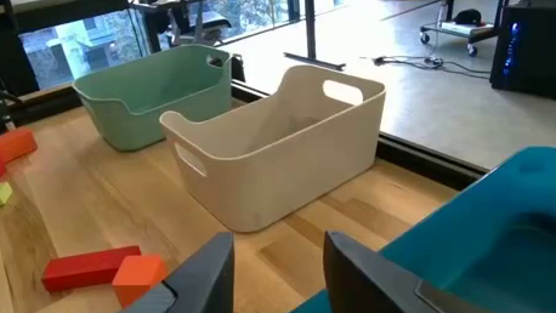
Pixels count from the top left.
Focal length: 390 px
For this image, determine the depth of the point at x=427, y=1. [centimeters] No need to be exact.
499 centimeters
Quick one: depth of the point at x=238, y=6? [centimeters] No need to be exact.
378 centimeters
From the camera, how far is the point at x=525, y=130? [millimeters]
2166 millimeters
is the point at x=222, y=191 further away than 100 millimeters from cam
yes
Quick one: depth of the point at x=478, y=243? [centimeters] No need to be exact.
30 centimeters
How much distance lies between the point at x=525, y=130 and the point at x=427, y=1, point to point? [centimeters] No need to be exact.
334 centimeters
